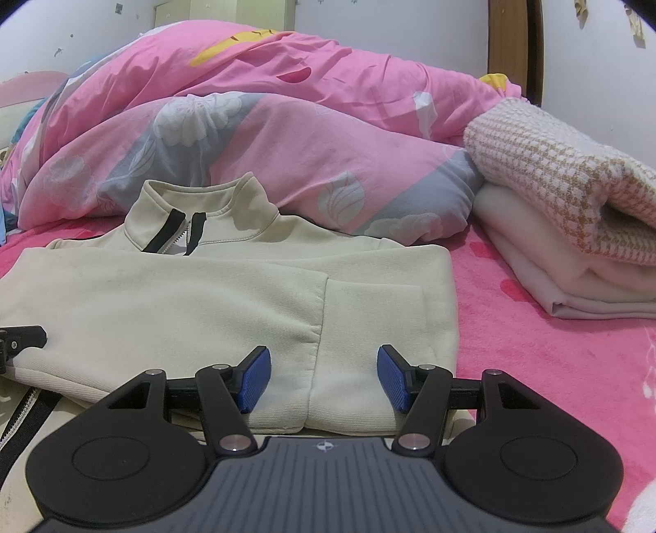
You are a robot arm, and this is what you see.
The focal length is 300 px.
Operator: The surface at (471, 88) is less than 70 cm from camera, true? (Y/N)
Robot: Y
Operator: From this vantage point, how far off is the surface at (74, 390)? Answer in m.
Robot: 0.105 m
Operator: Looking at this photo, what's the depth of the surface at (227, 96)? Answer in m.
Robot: 0.310 m
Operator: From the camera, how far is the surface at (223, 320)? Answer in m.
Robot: 0.177 m
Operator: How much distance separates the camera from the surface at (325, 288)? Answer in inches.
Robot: 7.8 in
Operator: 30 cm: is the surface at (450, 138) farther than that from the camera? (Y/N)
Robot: Y
